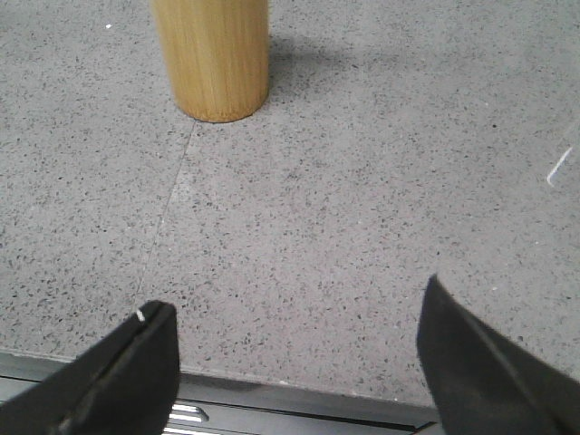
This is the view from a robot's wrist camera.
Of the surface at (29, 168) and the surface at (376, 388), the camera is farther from the surface at (29, 168).
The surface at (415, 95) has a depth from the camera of 377 millimetres.
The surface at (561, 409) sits 65 millimetres from the camera.
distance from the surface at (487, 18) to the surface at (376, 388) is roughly 372 millimetres
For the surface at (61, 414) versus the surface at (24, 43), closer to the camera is the surface at (61, 414).
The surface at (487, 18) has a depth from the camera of 439 millimetres.
